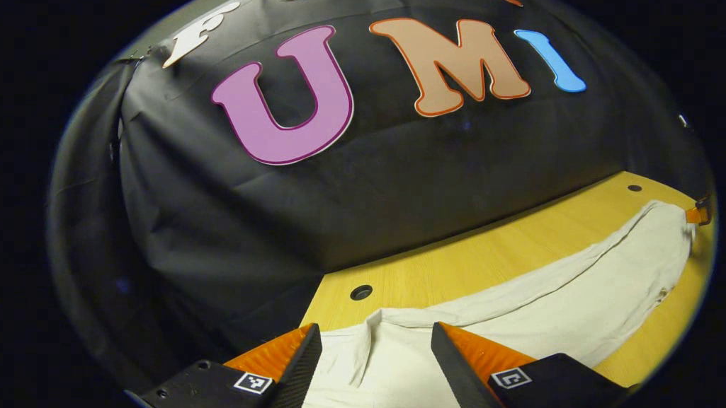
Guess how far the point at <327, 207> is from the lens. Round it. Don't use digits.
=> forty-eight centimetres
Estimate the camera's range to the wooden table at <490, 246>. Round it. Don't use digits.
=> forty-three centimetres
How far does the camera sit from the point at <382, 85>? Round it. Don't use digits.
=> thirty-eight centimetres
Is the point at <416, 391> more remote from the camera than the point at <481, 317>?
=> no
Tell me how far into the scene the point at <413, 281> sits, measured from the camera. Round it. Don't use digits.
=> forty-three centimetres
